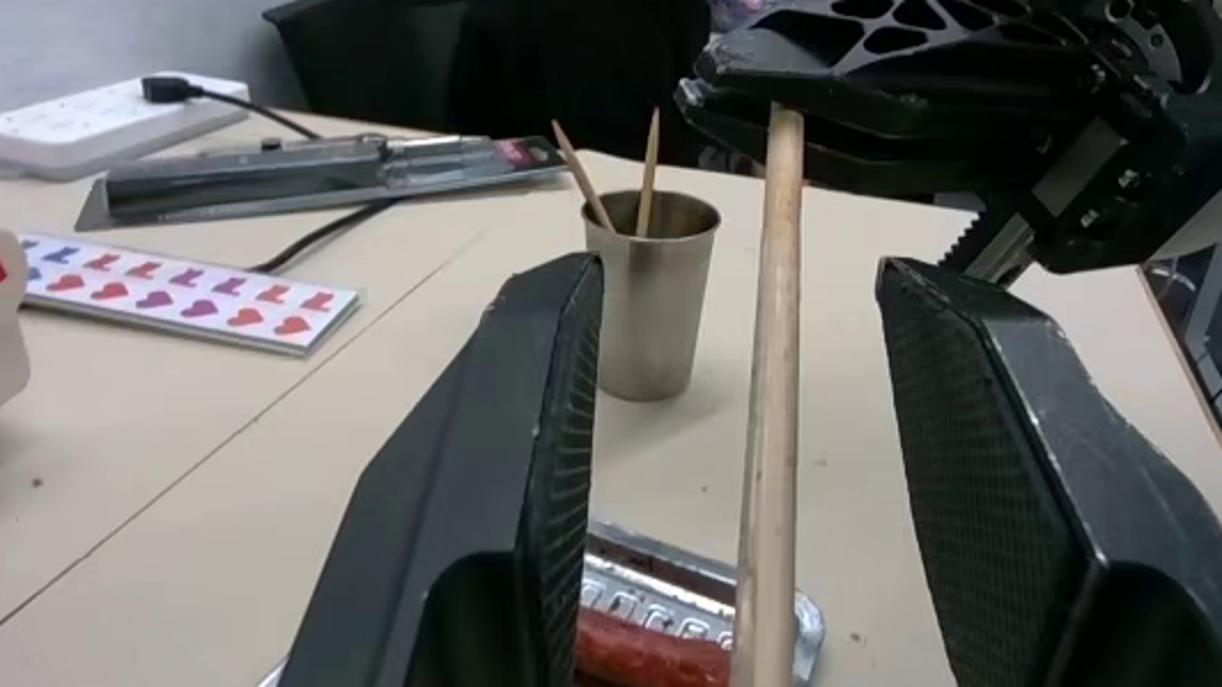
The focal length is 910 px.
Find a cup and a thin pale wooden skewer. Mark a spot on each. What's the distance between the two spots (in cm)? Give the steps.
Cup: at (658, 274), depth ≈ 41.0 cm
Thin pale wooden skewer: at (646, 198), depth ≈ 44.3 cm
Gap across the image ≈ 3.6 cm
Depth gap = 44.3 - 41.0 = 3.3 cm
Total distance = sqrt(gap across the image^2 + depth gap^2) = sqrt(3.6^2 + 3.3^2) = 4.9 cm
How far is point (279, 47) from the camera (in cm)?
88.5
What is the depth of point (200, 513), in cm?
32.8
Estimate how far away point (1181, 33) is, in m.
0.17
